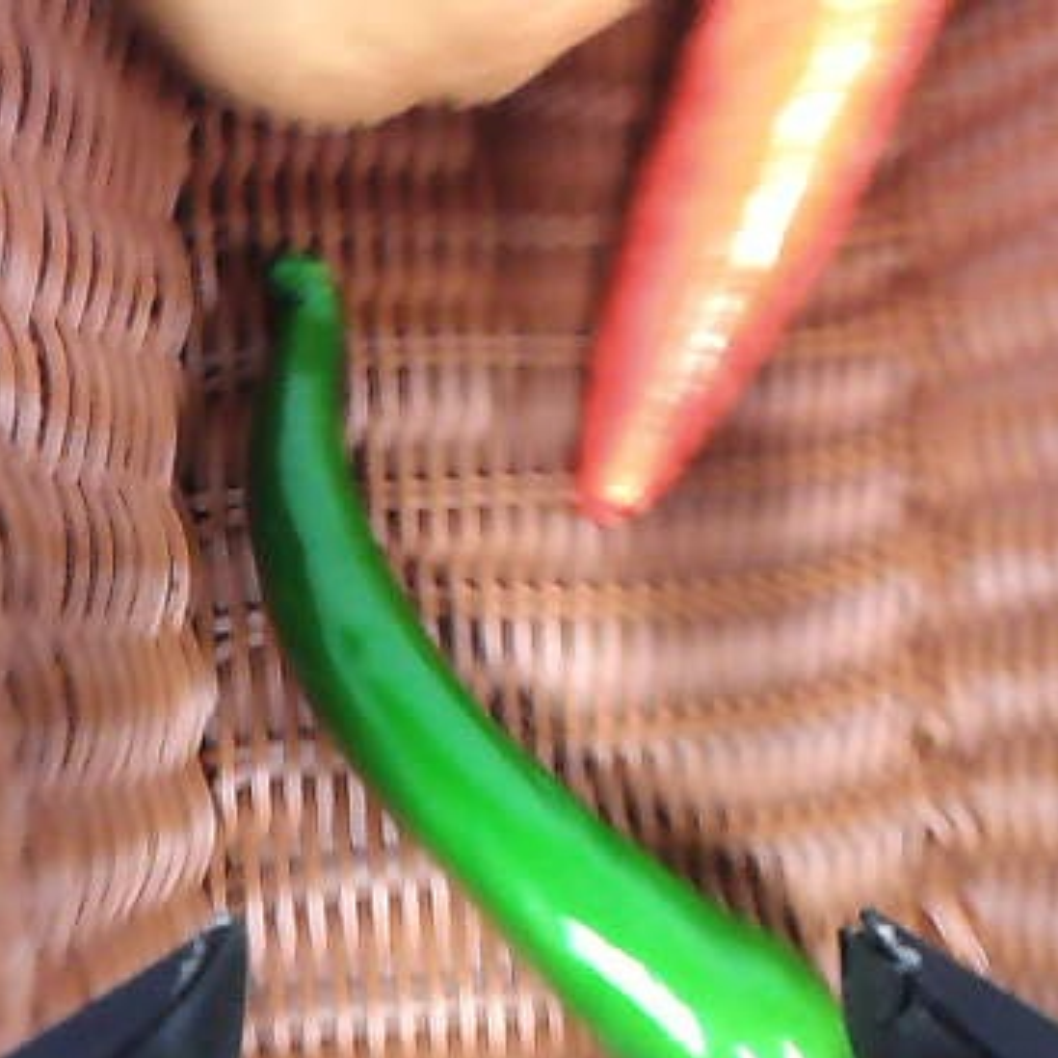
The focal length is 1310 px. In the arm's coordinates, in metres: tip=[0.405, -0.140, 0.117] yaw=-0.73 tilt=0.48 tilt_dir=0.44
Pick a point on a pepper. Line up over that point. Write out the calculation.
Pepper: at (504, 796)
Spot straight below the gripper: (461, 909)
Gap right in the image ≈ 0.007 m
Gap up in the image ≈ 0.017 m
Image right, in the arm's axes = (cos(yaw), sin(yaw)) = (cos(-0.73), sin(-0.73)) = (0.745, -0.667)
Image up, in the arm's axes = (-sin(yaw), cos(yaw)) = (0.667, 0.745)
Move = gap right × image right + gap up × image up = 0.007 × (0.745, -0.667) + 0.017 × (0.667, 0.745) = (0.017, 0.008) m
New position = tip + move = (0.405, -0.140) + (0.017, 0.008) = (0.422, -0.132) m
Distance to move = √(0.017² + 0.008²) = 0.019 m
Lined up to begin with (within 0.02 m)? 0.019 < 0.02, so yes
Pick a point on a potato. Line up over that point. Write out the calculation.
Potato: at (371, 44)
Spot straight below the gripper: (461, 909)
Gap right in the image ≈ -0.014 m
Gap up in the image ≈ 0.123 m
Image right, in the arm's axes = (cos(yaw), sin(yaw)) = (cos(-0.73), sin(-0.73)) = (0.745, -0.667)
Image up, in the arm's axes = (-sin(yaw), cos(yaw)) = (0.667, 0.745)
Move = gap right × image right + gap up × image up = -0.014 × (0.745, -0.667) + 0.123 × (0.667, 0.745) = (0.072, 0.101) m
New position = tip + move = (0.405, -0.140) + (0.072, 0.101) = (0.477, -0.039) m
Distance to move = √(0.072² + 0.101²) = 0.124 m
Lined up to begin with (within 0.02 m)? 0.124 ≥ 0.02, so no
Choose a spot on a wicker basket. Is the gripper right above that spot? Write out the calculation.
Wicker basket: at (41, 727)
Spot straight below the gripper: (461, 909)
Gap right in the image ≈ -0.056 m
Gap up in the image ≈ 0.026 m
Image right, in the arm's axes = (cos(yaw), sin(yaw)) = (cos(-0.73), sin(-0.73)) = (0.745, -0.667)
Image up, in the arm's axes = (-sin(yaw), cos(yaw)) = (0.667, 0.745)
Move = gap right × image right + gap up × image up = -0.056 × (0.745, -0.667) + 0.026 × (0.667, 0.745) = (-0.024, 0.057) m
New position = tip + move = (0.405, -0.140) + (-0.024, 0.057) = (0.381, -0.083) m
Distance to move = √((-0.024)² + 0.057²) = 0.062 m
Lined up (within 0.02 m)? 0.062 ≥ 0.02, so no
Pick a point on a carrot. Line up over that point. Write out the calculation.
Carrot: at (747, 244)
Spot straight below the gripper: (461, 909)
Gap right in the image ≈ 0.045 m
Gap up in the image ≈ 0.104 m
Image right, in the arm's axes = (cos(yaw), sin(yaw)) = (cos(-0.73), sin(-0.73)) = (0.745, -0.667)
Image up, in the arm's axes = (-sin(yaw), cos(yaw)) = (0.667, 0.745)
Move = gap right × image right + gap up × image up = 0.045 × (0.745, -0.667) + 0.104 × (0.667, 0.745) = (0.103, 0.047) m
New position = tip + move = (0.405, -0.140) + (0.103, 0.047) = (0.508, -0.093) m
Distance to move = √(0.103² + 0.047²) = 0.113 m
Lined up to begin with (within 0.02 m)? 0.113 ≥ 0.02, so no
